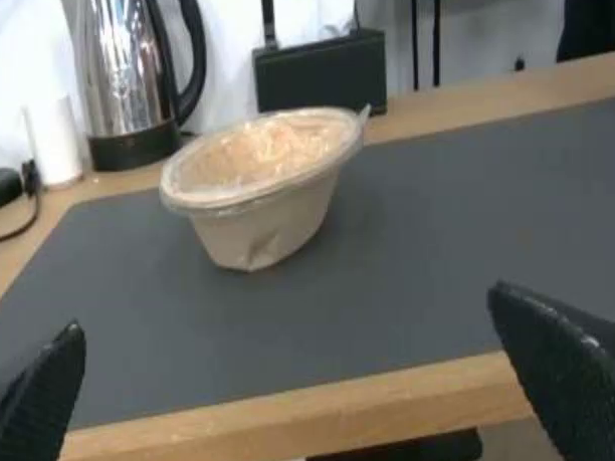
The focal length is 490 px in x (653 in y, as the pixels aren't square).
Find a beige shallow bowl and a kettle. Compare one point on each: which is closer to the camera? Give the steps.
Beige shallow bowl: at (241, 201), depth ≈ 31.9 cm
Kettle: at (134, 105), depth ≈ 72.1 cm
Compare the depths: 31.9 < 72.1
Closer: beige shallow bowl
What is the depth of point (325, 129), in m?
0.464
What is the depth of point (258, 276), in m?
0.366
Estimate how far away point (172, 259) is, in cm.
42.2
